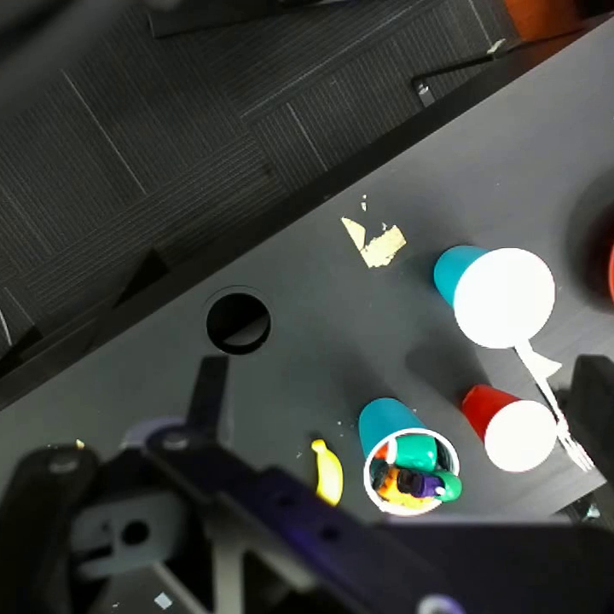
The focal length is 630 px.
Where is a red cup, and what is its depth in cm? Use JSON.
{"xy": [512, 420], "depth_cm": 63.8}
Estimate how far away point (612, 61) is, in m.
0.66
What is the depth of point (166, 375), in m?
0.71
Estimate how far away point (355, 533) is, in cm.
8.5
